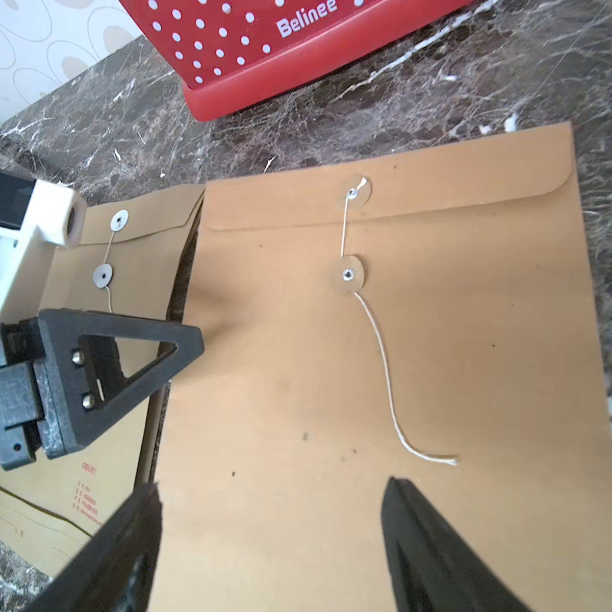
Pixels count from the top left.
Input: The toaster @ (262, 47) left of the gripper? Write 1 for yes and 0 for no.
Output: 1
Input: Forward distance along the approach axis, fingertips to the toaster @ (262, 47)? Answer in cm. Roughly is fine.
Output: Around 26 cm to go.
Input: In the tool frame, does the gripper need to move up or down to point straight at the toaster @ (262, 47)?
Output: It's up.
